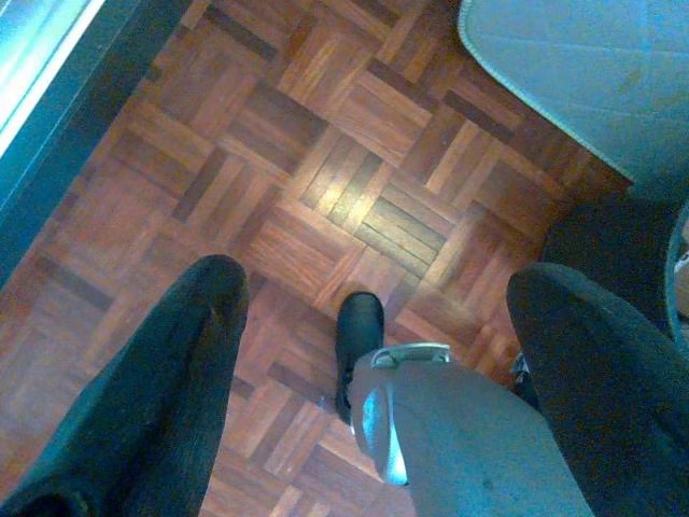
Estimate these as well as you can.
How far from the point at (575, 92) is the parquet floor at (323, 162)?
35.0 centimetres
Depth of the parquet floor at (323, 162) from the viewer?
64.4 centimetres
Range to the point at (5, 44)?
49.0 centimetres
